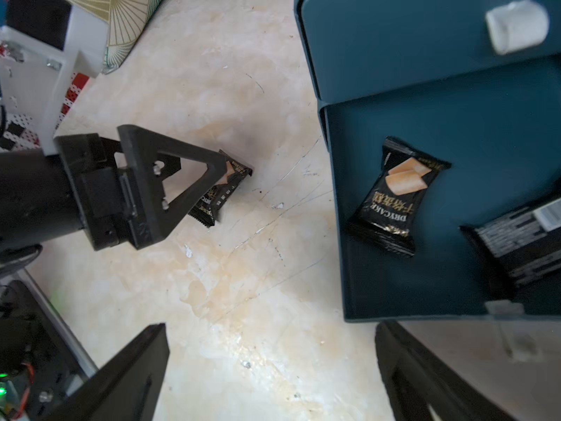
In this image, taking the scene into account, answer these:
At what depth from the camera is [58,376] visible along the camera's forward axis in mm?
260

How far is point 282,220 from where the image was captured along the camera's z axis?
245mm

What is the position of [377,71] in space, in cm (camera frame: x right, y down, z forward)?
(6.0, -8.0, 14.8)

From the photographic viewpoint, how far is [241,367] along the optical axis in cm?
21.7

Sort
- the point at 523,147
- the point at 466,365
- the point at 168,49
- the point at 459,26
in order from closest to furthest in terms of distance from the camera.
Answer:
1. the point at 459,26
2. the point at 466,365
3. the point at 523,147
4. the point at 168,49

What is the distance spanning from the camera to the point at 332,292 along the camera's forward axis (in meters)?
0.21

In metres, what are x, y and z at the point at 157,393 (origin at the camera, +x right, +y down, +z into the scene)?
(-0.047, 0.065, 0.088)

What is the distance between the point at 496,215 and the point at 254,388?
0.779 ft

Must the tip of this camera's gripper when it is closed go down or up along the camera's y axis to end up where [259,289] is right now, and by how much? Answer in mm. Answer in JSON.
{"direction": "down", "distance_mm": 23}

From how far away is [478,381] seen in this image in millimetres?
170

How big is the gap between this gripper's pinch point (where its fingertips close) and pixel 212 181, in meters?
0.13

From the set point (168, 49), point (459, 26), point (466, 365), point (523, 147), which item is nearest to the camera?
point (459, 26)

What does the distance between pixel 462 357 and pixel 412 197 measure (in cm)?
11.1

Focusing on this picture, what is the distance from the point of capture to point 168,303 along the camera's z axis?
258 mm

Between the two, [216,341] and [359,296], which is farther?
[216,341]

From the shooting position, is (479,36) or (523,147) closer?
(479,36)

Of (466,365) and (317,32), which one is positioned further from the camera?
(466,365)

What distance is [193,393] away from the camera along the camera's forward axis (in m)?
0.22

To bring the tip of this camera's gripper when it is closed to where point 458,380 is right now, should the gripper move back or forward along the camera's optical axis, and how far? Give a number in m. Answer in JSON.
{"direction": "back", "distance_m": 0.028}

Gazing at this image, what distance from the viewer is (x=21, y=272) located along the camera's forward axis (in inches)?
13.61

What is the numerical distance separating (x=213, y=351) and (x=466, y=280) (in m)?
0.22

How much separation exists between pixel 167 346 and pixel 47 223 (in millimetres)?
112

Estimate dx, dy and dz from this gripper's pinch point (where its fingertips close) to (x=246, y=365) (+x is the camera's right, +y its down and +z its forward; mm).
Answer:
(-27, 83, 120)

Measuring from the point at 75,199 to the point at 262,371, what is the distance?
193mm

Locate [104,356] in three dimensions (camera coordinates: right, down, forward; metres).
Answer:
(-0.204, 0.158, 0.263)

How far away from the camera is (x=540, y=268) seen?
16.4 cm

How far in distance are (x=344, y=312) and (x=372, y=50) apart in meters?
0.14
